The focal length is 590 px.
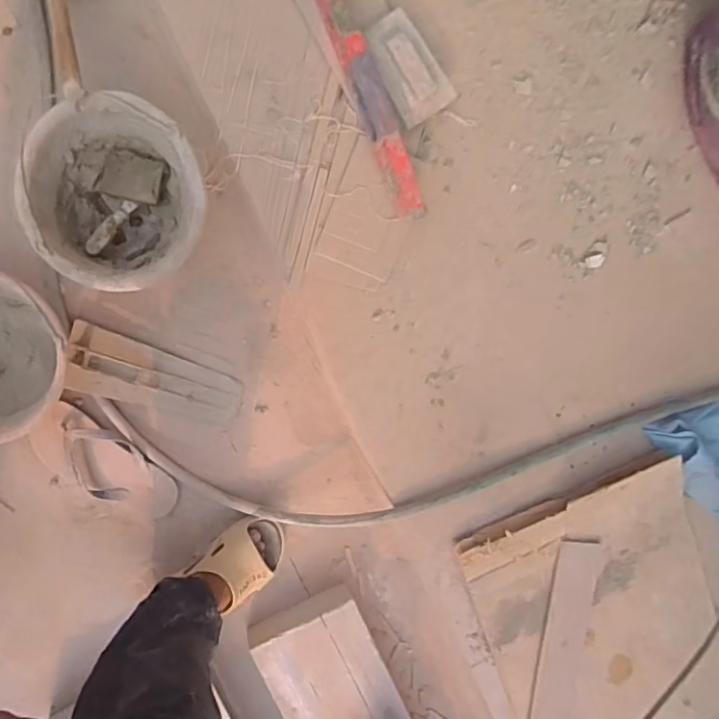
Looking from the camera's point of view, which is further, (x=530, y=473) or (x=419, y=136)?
(x=530, y=473)

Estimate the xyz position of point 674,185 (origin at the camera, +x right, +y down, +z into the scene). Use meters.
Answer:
(0.487, -0.270, 1.061)

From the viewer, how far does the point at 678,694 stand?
1.178 m

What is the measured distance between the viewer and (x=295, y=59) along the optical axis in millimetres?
857

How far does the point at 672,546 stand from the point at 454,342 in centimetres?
52.9

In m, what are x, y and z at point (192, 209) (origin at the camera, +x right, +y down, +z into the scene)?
(-0.239, -0.207, 0.819)

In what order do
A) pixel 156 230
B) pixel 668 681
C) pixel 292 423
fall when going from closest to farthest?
pixel 156 230
pixel 292 423
pixel 668 681

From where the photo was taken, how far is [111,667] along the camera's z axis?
0.778m

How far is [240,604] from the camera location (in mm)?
957

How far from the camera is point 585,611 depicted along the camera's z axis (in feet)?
3.631

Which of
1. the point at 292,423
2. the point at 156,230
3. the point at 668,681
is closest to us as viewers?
the point at 156,230

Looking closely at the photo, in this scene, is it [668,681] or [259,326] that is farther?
[668,681]

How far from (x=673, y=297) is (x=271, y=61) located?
2.423 ft

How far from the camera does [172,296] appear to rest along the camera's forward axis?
0.938 meters

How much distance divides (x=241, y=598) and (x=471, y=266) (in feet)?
2.158

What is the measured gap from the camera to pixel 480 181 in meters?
0.981

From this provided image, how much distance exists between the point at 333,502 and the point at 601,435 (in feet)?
1.528

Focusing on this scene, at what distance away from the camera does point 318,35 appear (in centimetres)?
89.5

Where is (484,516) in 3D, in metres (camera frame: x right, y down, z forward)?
(0.218, 0.291, 1.107)

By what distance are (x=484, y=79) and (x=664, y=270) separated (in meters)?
0.427

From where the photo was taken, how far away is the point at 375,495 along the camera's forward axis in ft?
3.310

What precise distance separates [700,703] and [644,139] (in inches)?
40.37

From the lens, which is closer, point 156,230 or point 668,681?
point 156,230
